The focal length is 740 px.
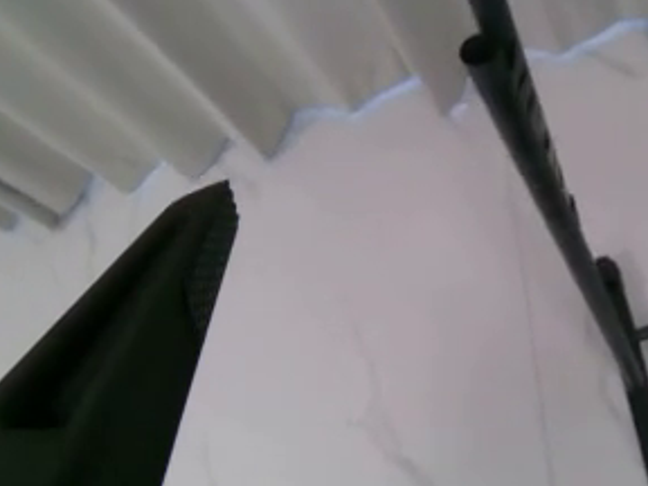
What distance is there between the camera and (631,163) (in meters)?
1.138

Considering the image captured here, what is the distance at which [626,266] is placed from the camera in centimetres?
106.6

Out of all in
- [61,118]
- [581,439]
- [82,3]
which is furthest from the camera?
[61,118]

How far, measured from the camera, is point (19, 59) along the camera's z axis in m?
1.315

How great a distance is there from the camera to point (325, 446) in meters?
1.175

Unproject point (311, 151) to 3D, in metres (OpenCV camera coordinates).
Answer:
(-0.017, -0.179, 1.457)

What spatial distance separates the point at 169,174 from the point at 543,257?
0.818m

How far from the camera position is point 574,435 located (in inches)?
39.39

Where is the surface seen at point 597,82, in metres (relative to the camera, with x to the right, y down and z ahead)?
(0.486, -0.287, 1.237)

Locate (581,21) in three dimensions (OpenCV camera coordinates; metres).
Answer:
(0.465, -0.402, 1.257)

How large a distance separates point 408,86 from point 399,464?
0.708m

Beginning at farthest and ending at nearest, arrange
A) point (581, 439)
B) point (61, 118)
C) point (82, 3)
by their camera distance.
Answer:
point (61, 118)
point (82, 3)
point (581, 439)

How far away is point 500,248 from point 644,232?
232 mm

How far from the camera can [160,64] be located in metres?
1.344

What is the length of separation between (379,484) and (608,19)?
89.1 cm

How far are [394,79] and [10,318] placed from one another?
3.006 feet

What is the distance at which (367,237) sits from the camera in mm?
1310

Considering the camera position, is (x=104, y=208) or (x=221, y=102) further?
(x=104, y=208)

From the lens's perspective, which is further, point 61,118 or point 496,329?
point 61,118

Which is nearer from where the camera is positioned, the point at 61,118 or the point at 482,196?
the point at 482,196

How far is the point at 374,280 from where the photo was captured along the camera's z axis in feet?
4.144

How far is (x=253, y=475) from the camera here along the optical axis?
3.985 feet

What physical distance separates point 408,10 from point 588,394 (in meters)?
0.681
